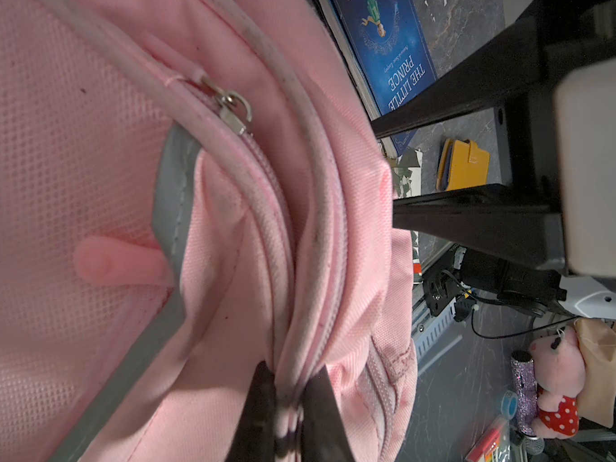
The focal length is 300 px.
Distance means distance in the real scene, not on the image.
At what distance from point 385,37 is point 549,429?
2.570 feet

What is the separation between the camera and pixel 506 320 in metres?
0.666

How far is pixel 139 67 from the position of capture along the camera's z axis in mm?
62

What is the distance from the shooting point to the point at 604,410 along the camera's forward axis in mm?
659

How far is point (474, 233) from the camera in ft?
0.396

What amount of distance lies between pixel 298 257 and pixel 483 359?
0.681m

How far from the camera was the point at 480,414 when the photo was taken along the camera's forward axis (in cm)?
64.1

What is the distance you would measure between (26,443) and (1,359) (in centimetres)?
2.9

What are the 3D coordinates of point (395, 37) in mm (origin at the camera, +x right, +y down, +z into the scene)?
(106, -221, 359)

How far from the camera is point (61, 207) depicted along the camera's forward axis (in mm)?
71

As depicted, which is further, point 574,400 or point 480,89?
point 574,400

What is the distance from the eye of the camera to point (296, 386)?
0.254ft

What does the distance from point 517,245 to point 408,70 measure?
1.111ft

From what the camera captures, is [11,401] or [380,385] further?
[380,385]

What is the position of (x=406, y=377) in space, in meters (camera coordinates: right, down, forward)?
(0.044, 0.061, 0.145)

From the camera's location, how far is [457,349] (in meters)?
0.558

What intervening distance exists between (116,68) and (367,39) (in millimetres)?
327

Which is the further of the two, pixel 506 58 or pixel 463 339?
pixel 463 339

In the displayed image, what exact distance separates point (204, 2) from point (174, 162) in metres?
0.041

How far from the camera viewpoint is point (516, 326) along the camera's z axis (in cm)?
70.0

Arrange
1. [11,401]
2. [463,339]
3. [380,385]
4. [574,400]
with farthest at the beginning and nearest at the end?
[574,400], [463,339], [380,385], [11,401]

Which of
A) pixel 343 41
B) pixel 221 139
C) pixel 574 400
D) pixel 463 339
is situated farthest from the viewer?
pixel 574 400

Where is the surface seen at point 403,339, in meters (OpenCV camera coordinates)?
(0.045, 0.047, 0.149)
